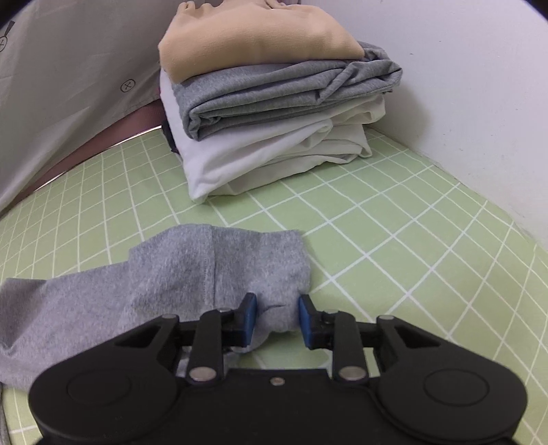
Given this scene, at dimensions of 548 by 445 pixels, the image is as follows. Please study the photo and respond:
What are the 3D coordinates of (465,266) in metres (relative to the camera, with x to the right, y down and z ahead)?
(0.166, 0.027, 0.184)

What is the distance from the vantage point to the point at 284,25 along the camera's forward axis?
6.82 inches

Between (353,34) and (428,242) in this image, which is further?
(353,34)

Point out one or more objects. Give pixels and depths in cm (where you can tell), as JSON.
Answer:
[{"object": "grey sheet", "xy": [68, 86]}, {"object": "white wall", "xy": [462, 68], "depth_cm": 19.3}]

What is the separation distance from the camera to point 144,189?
0.881ft

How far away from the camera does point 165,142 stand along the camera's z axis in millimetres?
354

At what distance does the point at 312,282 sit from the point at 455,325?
116 mm

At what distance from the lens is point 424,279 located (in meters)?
0.18

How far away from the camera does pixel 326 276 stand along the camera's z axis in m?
0.18

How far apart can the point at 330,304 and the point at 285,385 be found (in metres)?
0.12

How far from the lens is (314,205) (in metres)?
0.24

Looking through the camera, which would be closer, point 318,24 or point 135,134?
point 318,24

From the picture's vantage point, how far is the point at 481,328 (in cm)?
14.3

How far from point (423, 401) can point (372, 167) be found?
0.28 meters

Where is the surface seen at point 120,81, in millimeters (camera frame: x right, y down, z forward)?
(-270, -263, 311)

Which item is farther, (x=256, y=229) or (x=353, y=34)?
(x=353, y=34)

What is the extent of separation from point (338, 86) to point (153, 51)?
0.34 m

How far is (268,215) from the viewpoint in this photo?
230 mm
